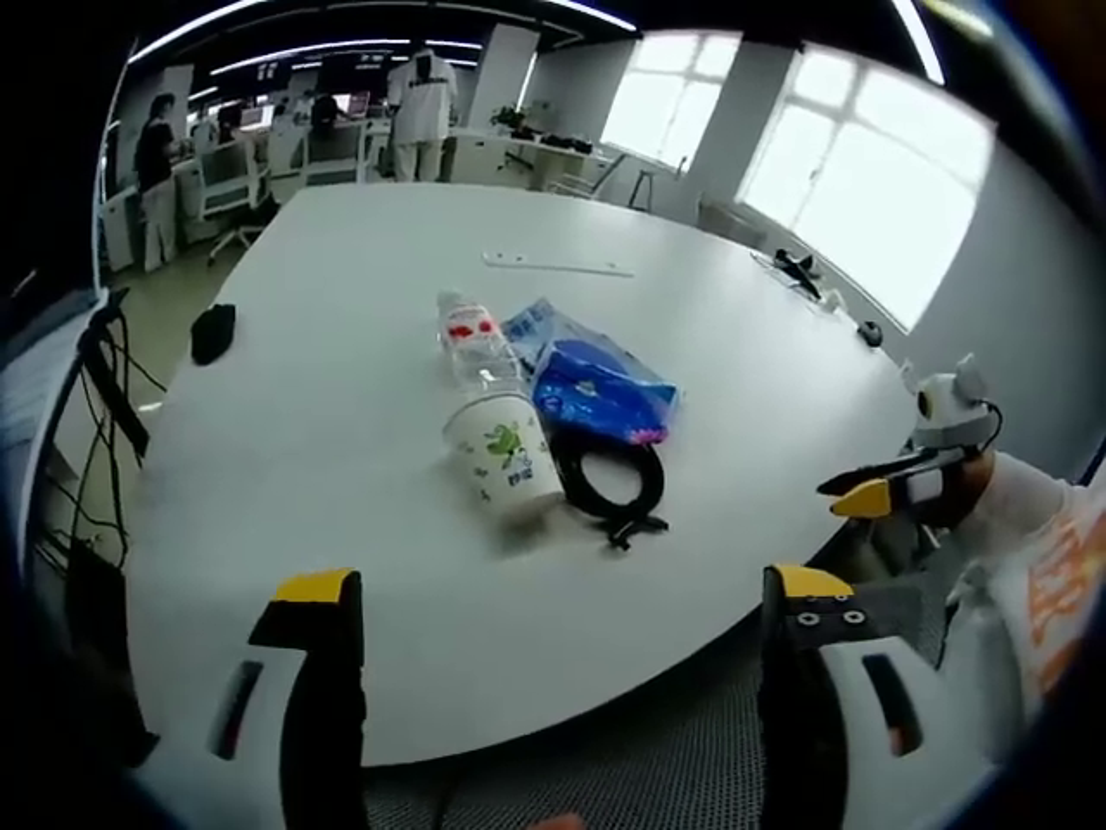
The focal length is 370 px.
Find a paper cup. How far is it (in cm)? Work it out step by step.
Pixel: (496, 440)
Opposite edges: (465, 477), (545, 440)
Size in the image = √((545 − 465)² + (477 − 440)²) = 88 px
Physical size ≈ 6.1 cm
Distance = focal length × physical size ÷ size in the image = 370 × 6.1 ÷ 88 = 25.6 cm
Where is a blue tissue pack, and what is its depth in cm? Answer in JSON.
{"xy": [590, 384], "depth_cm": 34.5}
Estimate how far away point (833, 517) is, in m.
0.356
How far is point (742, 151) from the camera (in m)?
2.159
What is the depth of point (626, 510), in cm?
27.5
